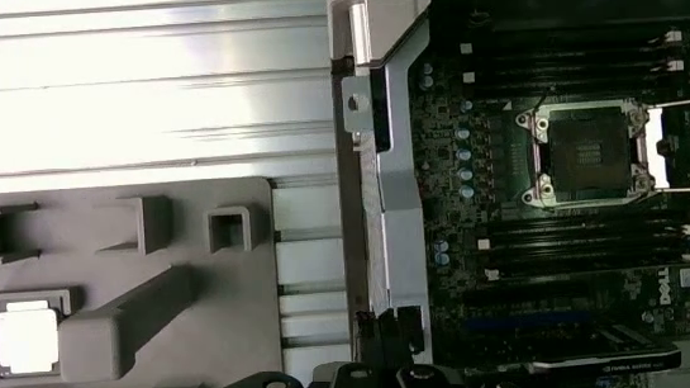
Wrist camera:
Operator: Let me know whether the cpu socket located at <588, 148> exceeds 4.7cm in width.
Robot: Yes.
Operator: What depth does the camera see the cpu socket located at <588, 148> at (cm)?
Robot: 35.8
